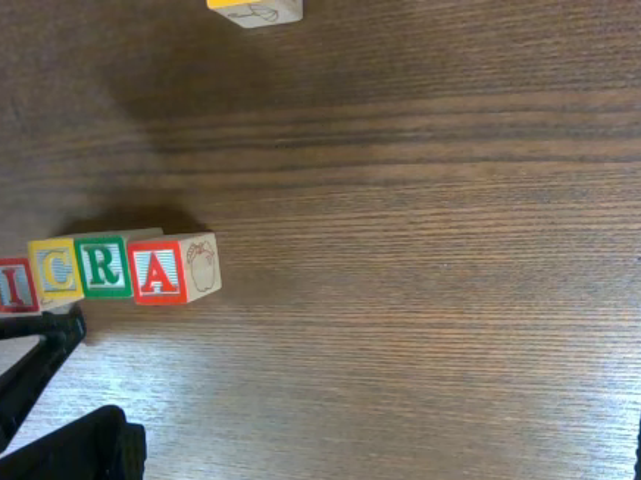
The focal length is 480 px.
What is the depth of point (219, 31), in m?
0.227
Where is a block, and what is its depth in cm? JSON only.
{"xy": [174, 259], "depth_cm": 22.0}
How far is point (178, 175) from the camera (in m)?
0.246
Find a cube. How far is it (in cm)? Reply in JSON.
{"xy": [8, 270], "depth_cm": 24.8}
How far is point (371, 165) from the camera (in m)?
0.220
